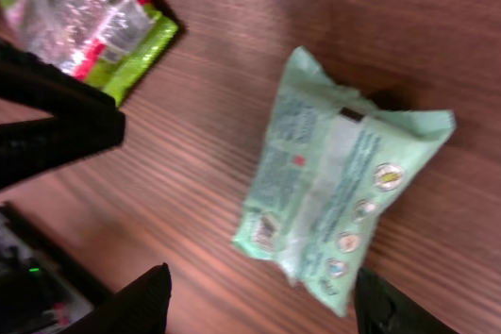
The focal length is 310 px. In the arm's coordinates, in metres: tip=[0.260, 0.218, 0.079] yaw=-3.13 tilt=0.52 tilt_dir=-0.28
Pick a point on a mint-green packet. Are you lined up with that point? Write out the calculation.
Mint-green packet: pixel (342, 163)
Going straight down, the gripper lands at: (325, 208)
Error right in the picture ≈ 0.006 m
Error up in the picture ≈ 0.024 m
Picture right, in the arm's axes = (cos(yaw), sin(yaw)) = (cos(-3.13), sin(-3.13)) = (-1.000, -0.012)
Picture up, in the arm's axes = (-sin(yaw), cos(yaw)) = (0.012, -1.000)
Move = error right · picture right + error up · picture up = 0.006 · (-1.000, -0.012) + 0.024 · (0.012, -1.000) = (-0.006, -0.024) m
New position = tip + move = (0.260, 0.218) + (-0.006, -0.024) = (0.254, 0.194) m
Distance to move = √((-0.006)² + (-0.024)²) = 0.025 m
Lined up (within 0.02 m)? 0.025 ≥ 0.02, so no
